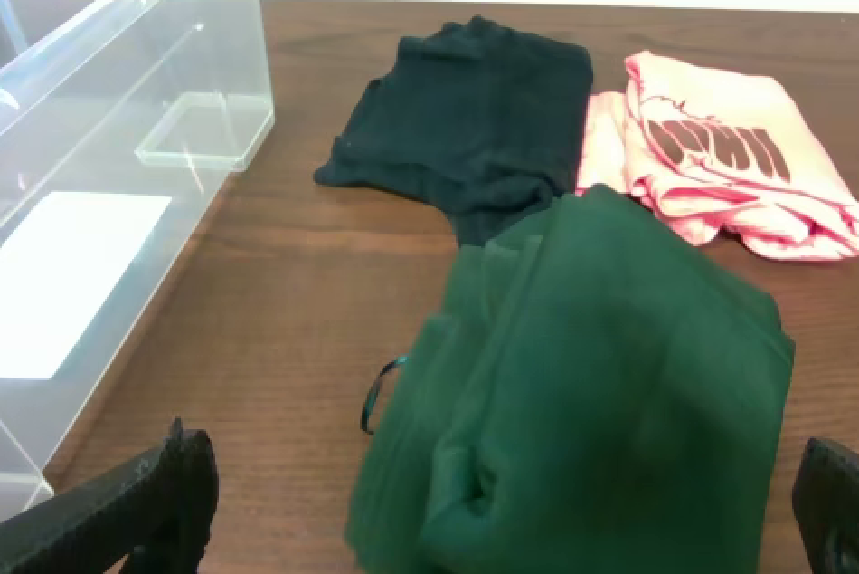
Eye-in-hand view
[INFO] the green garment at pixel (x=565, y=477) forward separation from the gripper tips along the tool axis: 2.3 in
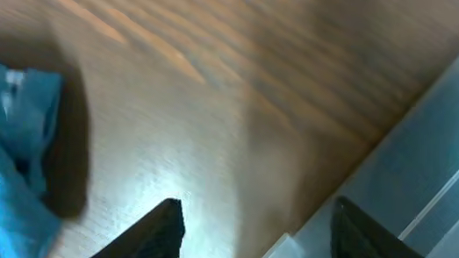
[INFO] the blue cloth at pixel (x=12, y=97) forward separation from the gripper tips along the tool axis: 4.0 in
